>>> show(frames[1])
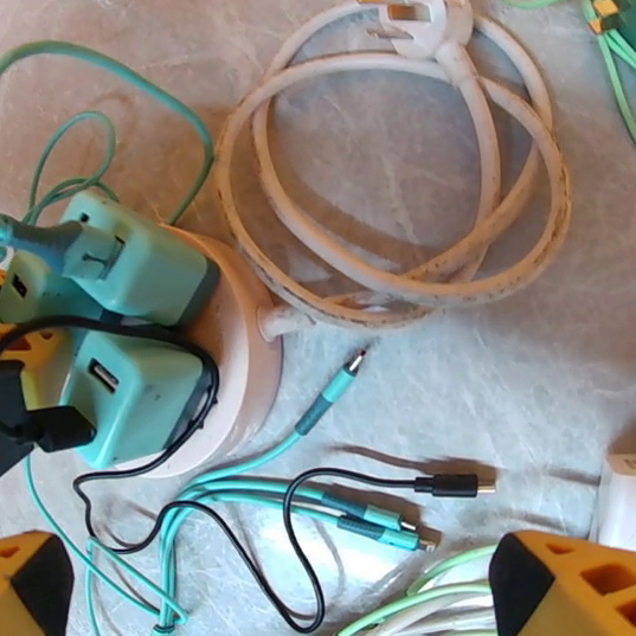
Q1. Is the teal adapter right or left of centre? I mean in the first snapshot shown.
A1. Left.

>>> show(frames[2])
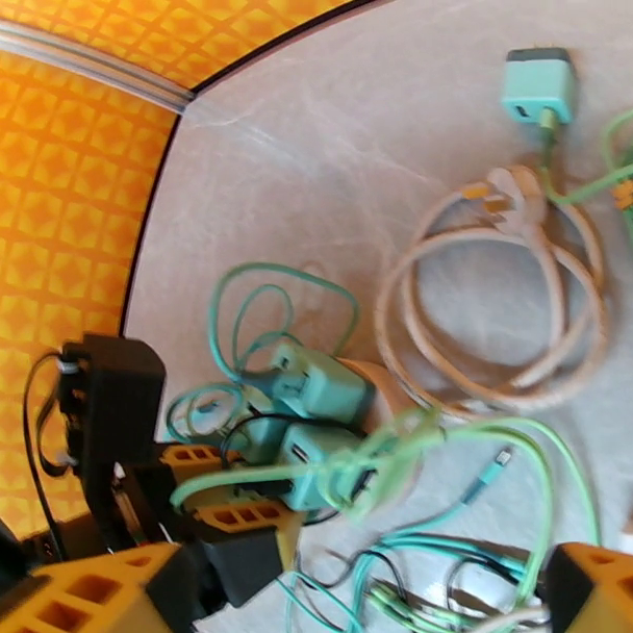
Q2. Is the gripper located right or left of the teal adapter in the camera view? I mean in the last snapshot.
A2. Left.

